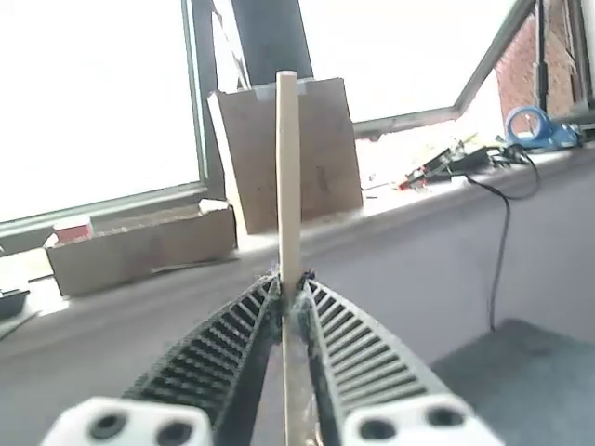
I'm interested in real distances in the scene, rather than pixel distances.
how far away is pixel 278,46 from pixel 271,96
About 15.3 cm apart.

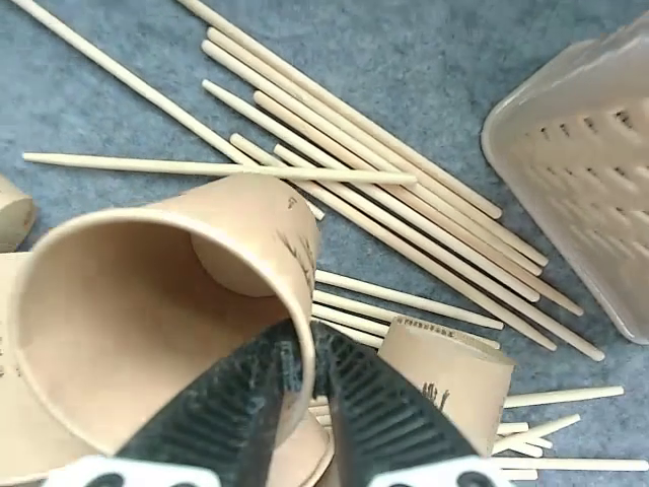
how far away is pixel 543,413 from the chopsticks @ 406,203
About 13.2 cm apart.

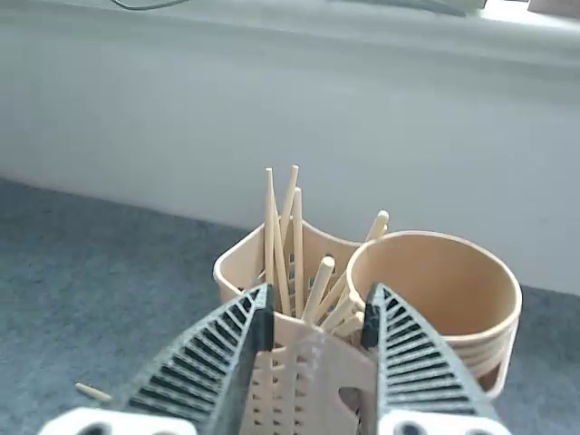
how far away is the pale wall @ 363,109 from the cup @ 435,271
About 22.7 cm apart.

